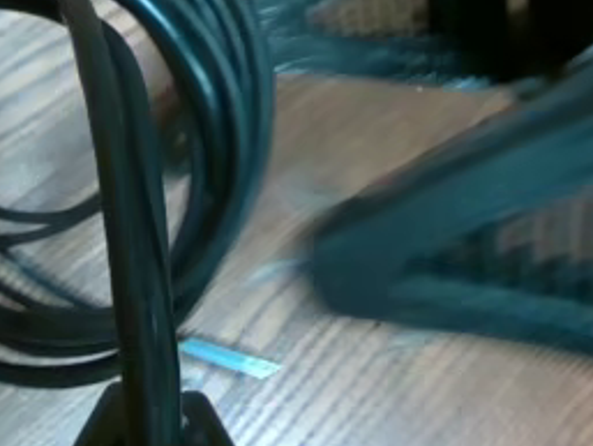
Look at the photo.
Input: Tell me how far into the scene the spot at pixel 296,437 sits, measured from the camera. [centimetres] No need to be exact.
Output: about 33 centimetres
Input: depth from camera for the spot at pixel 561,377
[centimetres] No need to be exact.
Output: about 40 centimetres
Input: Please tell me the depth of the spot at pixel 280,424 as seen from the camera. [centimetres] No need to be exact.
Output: about 33 centimetres
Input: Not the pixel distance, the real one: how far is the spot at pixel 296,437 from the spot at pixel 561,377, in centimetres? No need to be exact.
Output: about 15 centimetres
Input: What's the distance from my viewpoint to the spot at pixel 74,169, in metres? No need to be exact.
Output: about 0.28 metres
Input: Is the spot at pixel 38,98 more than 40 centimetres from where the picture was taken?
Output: no
